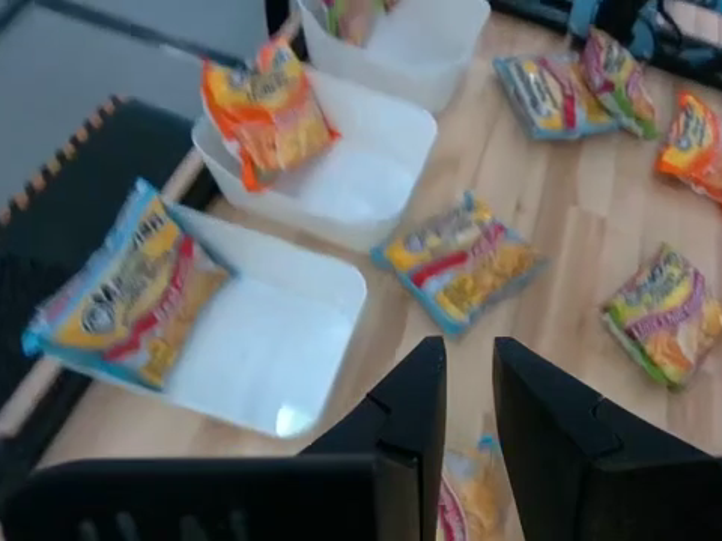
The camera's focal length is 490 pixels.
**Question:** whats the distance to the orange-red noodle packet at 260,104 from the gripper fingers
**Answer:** Something like 0.407 meters.

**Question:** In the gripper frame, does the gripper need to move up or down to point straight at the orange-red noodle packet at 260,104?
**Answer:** It's up in the gripper's frame.

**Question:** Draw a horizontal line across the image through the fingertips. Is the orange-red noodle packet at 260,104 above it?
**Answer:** Yes.

